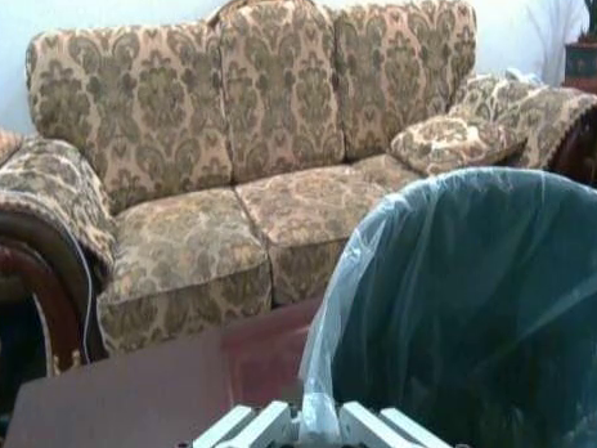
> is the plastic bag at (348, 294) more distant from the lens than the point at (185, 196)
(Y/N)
N
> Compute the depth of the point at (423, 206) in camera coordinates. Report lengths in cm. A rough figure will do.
approx. 28 centimeters
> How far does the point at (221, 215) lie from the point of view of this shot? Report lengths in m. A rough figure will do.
approx. 1.56 meters
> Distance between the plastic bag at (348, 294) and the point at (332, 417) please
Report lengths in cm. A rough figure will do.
approx. 6 centimeters
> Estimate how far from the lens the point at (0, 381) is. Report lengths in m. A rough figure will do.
approx. 1.27 meters
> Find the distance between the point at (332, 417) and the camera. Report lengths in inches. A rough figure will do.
approx. 8 inches
